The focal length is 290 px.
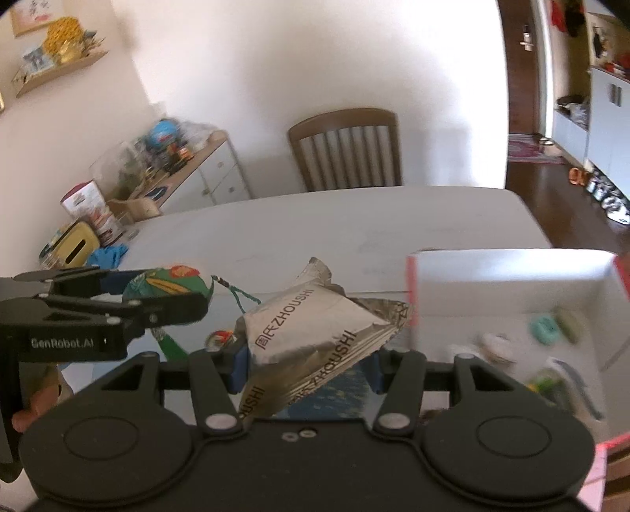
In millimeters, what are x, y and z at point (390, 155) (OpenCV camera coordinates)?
(338, -467, 1114)

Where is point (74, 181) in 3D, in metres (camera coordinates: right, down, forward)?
(-0.877, -0.329, 0.801)

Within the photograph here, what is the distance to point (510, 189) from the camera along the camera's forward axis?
1.673 m

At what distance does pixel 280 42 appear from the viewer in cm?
91.7

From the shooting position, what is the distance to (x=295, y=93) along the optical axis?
107.9 centimetres

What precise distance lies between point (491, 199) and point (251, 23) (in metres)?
1.107

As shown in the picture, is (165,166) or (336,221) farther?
(165,166)

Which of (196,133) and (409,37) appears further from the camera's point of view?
(196,133)

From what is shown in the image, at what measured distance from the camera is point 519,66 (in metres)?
1.682

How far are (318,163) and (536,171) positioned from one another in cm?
190.9

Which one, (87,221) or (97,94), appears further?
(97,94)

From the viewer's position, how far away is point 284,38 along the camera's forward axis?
35.49 inches

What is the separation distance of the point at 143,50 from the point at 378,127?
3.898 ft

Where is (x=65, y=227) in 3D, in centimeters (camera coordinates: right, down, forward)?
(-75.0, -13.0, 66.7)

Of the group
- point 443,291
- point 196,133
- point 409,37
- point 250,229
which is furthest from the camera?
point 196,133

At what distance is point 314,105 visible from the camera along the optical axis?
1106 mm

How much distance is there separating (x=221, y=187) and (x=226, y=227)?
25.42 inches

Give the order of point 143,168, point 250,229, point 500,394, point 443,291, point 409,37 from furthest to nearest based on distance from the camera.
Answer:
point 143,168 → point 409,37 → point 250,229 → point 443,291 → point 500,394

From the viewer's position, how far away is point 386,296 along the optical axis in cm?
40.1

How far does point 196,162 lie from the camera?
109.4cm

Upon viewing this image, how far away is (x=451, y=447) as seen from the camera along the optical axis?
0.045m

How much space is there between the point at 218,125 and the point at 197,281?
130.2cm

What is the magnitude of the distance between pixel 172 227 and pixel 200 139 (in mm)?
645
